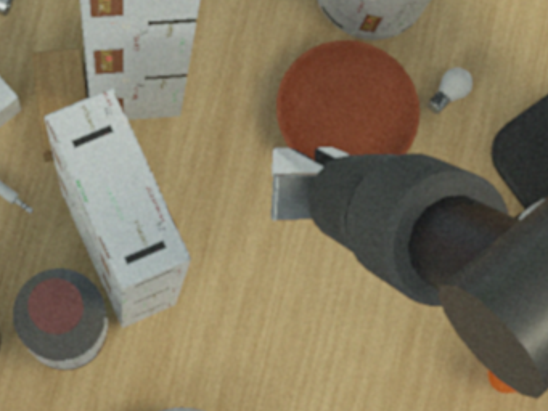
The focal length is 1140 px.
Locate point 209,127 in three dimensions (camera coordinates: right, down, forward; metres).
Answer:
(-0.044, -0.053, 0.785)

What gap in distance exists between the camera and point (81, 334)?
2.117 feet

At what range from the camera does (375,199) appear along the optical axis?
48.2 cm

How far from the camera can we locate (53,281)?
0.625 m

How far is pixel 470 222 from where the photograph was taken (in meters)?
0.439

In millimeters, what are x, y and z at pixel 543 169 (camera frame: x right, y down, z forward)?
(185, -24, 799)

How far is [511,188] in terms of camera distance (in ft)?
2.614

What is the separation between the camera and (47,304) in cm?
62.2

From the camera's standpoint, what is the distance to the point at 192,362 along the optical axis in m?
0.749

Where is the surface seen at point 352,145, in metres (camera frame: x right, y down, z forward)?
(0.054, -0.041, 0.791)

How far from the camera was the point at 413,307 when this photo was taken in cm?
77.6

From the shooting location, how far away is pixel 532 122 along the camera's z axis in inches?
31.71
